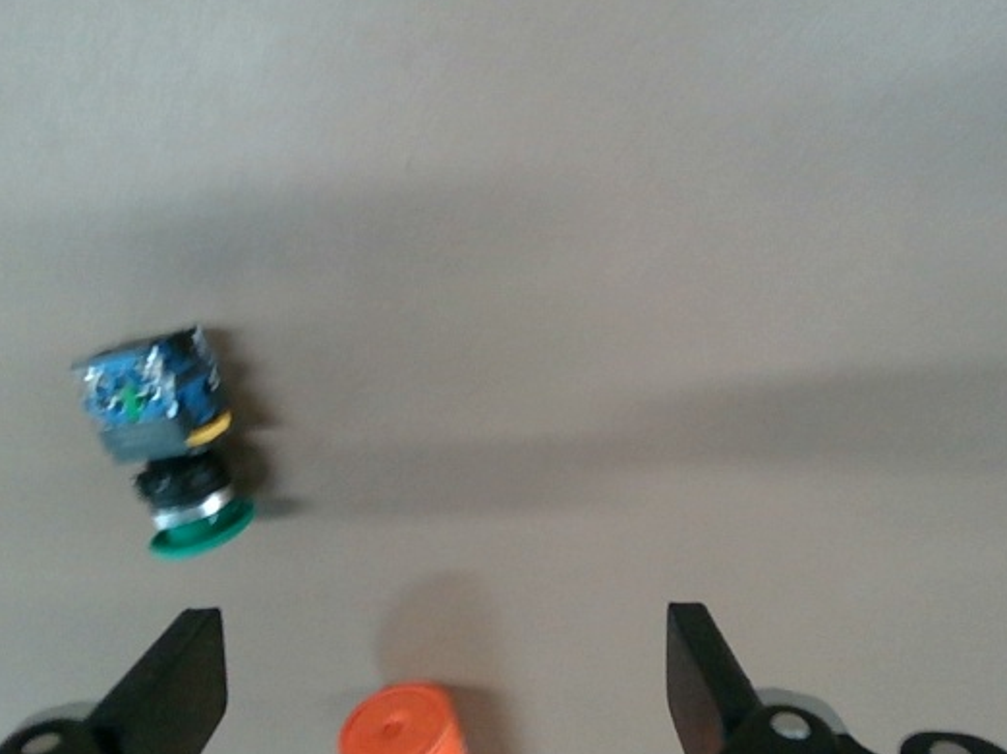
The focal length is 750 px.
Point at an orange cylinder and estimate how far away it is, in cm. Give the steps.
Location: (404, 747)
Edge pixels: (339, 738), (462, 738)
Apparent span = 462 - 339 = 123 px
Actual span ≈ 4.9 cm
Distance from the camera = focal length * actual span / apparent span = 750 * 4.9 / 123 = 29.9 cm
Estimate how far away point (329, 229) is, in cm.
24.9
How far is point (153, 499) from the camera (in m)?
0.261
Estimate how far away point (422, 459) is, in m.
0.273
